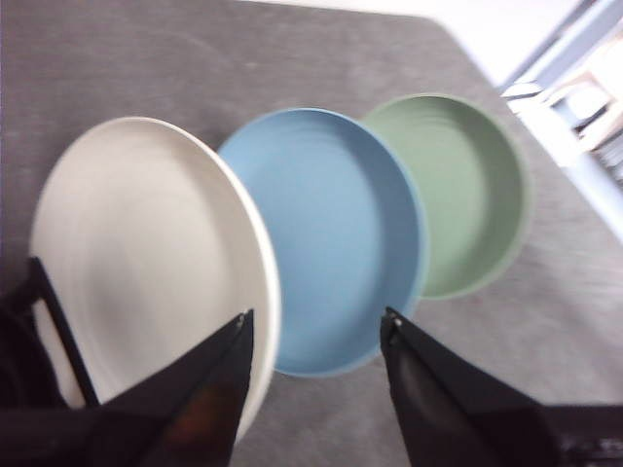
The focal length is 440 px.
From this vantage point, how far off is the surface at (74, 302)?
Estimated at 29.2 cm.
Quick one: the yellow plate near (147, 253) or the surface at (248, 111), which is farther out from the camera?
The surface at (248, 111), I'd say.
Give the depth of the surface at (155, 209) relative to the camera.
About 27.4 cm from the camera.
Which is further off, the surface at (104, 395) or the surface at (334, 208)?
The surface at (334, 208) is the more distant one.
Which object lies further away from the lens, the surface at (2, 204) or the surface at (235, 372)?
That's the surface at (2, 204).
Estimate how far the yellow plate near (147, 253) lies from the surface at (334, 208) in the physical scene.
13.9 cm or so.
